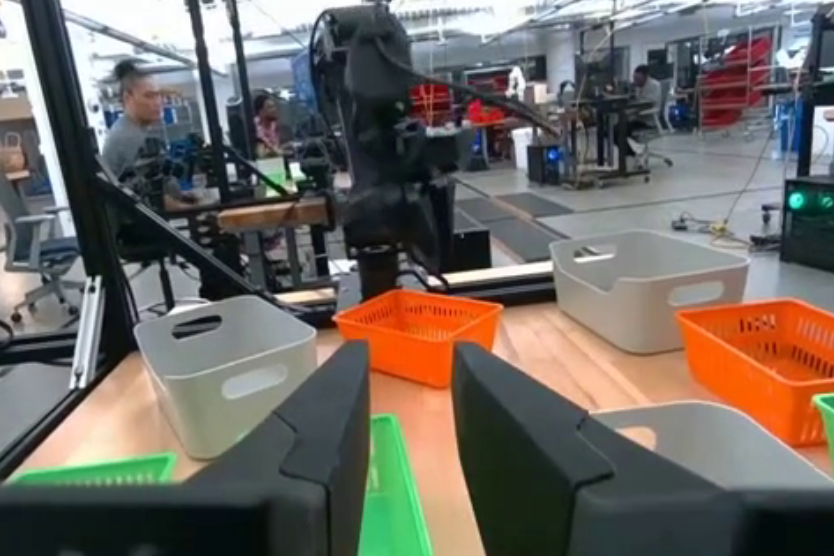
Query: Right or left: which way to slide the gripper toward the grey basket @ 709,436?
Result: Right
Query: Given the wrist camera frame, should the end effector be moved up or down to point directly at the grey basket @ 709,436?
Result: Down
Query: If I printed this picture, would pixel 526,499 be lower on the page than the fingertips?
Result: Yes
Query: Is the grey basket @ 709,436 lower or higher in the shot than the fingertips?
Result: Lower
